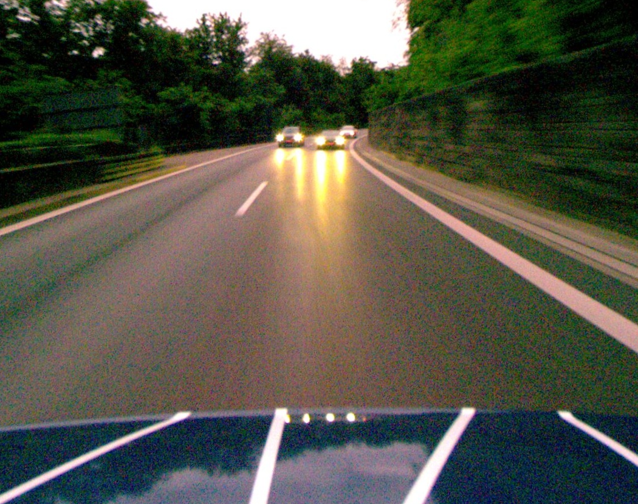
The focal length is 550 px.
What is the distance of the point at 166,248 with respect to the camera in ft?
25.8

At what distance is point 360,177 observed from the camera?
17.7 meters

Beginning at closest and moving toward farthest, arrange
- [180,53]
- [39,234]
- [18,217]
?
[39,234], [18,217], [180,53]

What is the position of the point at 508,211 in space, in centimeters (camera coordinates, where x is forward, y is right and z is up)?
(1032, 339, 78)

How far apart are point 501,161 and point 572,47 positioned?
15.3 ft

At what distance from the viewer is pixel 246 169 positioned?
72.5 feet

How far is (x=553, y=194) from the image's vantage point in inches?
361

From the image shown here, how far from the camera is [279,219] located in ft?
33.4

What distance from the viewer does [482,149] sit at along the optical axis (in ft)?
41.4

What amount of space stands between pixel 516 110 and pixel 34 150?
12.0m

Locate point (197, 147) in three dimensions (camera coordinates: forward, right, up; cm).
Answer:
(4973, -1130, 963)

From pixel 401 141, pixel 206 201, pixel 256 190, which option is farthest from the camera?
pixel 401 141

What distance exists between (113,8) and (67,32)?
1097 centimetres

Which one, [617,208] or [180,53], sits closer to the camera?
[617,208]

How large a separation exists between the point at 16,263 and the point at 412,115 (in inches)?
664

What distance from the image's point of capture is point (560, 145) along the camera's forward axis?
8.78 meters

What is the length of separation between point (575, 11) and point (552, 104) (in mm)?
5649

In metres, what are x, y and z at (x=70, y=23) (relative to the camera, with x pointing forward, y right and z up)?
(55.57, -27.45, 24.79)

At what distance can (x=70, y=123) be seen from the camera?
21.3m

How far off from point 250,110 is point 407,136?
166ft

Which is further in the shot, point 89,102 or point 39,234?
point 89,102

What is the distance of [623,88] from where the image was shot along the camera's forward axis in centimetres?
697
